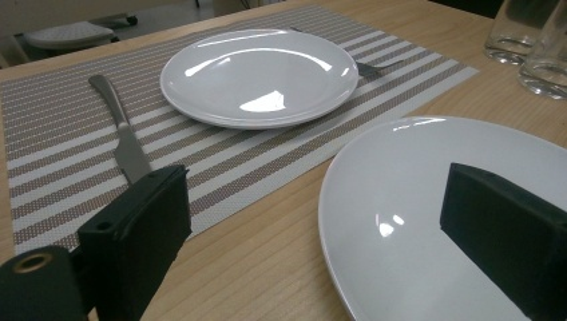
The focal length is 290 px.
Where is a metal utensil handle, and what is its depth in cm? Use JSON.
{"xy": [99, 82], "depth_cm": 30.1}
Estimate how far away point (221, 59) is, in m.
0.338
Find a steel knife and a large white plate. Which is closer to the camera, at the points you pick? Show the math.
Steel knife: at (130, 157), depth ≈ 22.6 cm
Large white plate: at (253, 79), depth ≈ 31.2 cm
Comparison: 22.6 < 31.2
Closer: steel knife
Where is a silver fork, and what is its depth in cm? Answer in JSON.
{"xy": [367, 70], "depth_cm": 33.2}
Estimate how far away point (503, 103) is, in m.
0.289
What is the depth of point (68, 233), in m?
0.184
